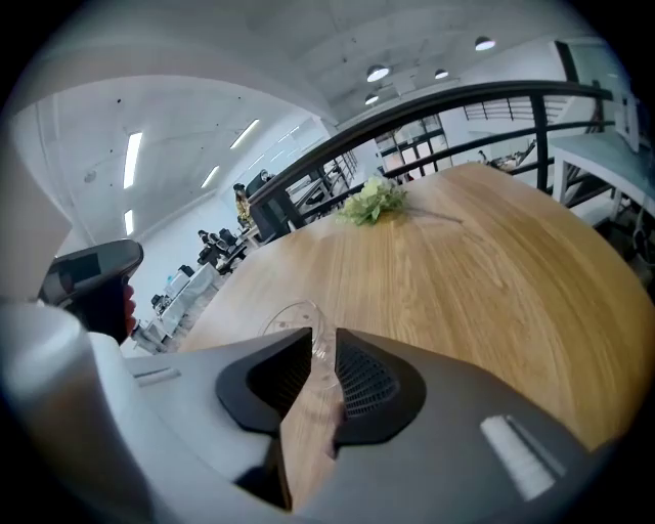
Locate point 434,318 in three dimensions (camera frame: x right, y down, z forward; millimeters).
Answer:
(130, 75, 157)

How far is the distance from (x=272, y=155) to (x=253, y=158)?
2.571ft

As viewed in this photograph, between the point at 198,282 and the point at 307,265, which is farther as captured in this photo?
the point at 198,282

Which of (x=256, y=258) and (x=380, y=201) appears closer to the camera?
(x=380, y=201)

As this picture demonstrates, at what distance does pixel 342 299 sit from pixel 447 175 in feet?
1.65

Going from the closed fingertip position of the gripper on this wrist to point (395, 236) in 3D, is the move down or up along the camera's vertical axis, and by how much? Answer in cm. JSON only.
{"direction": "up", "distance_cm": 9.5}

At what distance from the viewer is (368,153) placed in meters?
6.14

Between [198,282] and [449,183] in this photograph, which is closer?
[449,183]

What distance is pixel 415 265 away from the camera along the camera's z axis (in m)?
0.23

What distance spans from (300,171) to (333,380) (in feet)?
2.40

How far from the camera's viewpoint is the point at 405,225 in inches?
12.52

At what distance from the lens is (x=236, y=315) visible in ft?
1.36

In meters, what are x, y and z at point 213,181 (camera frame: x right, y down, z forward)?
(-4.426, -2.930, 4.892)

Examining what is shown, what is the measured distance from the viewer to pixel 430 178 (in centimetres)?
42.9

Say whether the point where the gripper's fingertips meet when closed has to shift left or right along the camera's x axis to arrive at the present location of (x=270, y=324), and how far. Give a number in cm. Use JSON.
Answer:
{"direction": "left", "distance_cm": 11.4}

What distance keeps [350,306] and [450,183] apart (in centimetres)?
43.3

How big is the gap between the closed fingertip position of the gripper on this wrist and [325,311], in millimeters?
160

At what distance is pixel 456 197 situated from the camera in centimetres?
28.9

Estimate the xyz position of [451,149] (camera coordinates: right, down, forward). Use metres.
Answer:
(0.511, -0.438, 0.453)

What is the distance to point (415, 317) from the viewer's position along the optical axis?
0.17 meters

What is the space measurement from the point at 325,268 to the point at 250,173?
636.2cm

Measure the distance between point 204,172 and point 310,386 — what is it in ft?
23.21

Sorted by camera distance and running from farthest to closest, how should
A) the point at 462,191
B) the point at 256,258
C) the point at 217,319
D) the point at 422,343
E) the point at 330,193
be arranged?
the point at 330,193
the point at 256,258
the point at 217,319
the point at 462,191
the point at 422,343

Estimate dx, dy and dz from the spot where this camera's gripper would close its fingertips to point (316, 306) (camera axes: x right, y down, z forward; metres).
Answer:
(-0.012, 0.040, 0.173)

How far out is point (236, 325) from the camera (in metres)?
0.37

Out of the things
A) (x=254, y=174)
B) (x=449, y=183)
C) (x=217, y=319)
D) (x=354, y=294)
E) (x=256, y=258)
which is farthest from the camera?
(x=254, y=174)

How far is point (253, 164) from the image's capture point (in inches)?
191.77
